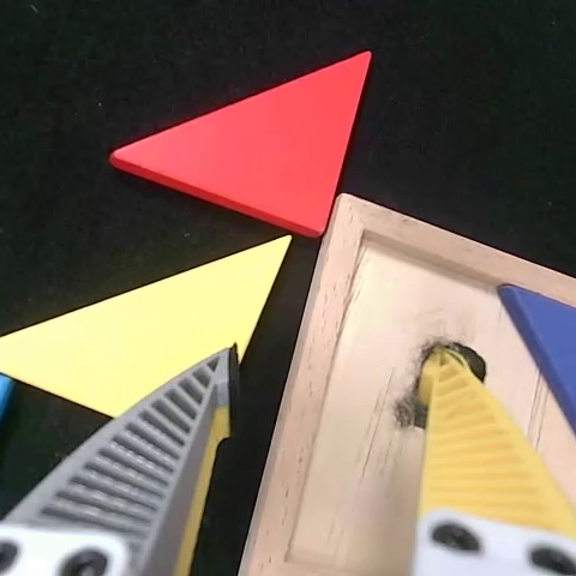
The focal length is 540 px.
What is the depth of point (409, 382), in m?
0.169
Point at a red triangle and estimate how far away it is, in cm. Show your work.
Pixel: (261, 156)
Edge pixels: (238, 102), (288, 228)
Size in pixels = sqrt((288 - 238)^2 + (228 - 102)^2) = 136 px
Actual size: about 4.1 cm
Depth = focal length * actual size / size in pixels = 540 * 4.1 / 136 = 16.3 cm
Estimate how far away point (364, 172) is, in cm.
18.0
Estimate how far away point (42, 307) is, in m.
0.152
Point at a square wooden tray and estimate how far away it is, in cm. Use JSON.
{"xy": [400, 282], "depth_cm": 17.4}
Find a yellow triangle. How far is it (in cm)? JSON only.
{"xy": [103, 354], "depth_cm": 14.7}
